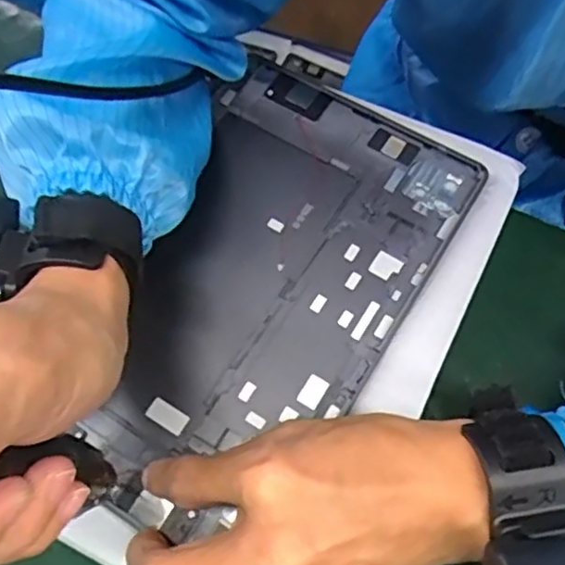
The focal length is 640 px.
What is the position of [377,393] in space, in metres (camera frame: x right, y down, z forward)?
(0.048, 0.056, 0.323)

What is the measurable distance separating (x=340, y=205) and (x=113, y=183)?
0.14 metres

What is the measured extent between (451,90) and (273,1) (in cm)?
14.9

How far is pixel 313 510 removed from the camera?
23.0 centimetres

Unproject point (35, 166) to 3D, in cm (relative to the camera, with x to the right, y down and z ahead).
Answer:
(-10.1, -4.8, 27.0)

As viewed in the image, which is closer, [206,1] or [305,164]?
[206,1]

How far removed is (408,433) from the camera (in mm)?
266

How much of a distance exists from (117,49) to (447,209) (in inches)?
7.43

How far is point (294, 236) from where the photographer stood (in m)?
0.36

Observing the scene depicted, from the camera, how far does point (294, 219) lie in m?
0.36

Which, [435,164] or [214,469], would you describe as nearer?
[214,469]

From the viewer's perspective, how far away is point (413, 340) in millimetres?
329

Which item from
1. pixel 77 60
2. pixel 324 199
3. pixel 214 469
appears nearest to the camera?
pixel 214 469

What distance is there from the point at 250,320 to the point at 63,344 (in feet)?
0.48

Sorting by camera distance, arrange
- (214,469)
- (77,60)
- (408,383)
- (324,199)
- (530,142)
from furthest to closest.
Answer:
(530,142) > (324,199) > (408,383) > (77,60) > (214,469)

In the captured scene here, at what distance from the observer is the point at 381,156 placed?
1.211 feet

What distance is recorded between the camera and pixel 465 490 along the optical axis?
0.832 feet

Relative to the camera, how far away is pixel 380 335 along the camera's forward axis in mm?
331

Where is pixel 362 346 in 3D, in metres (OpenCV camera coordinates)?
(0.041, 0.033, 0.328)

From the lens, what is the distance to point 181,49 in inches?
12.55

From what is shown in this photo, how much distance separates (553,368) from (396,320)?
0.08 m

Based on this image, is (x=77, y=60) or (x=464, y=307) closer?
(x=77, y=60)

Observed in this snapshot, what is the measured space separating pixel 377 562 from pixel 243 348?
129 mm
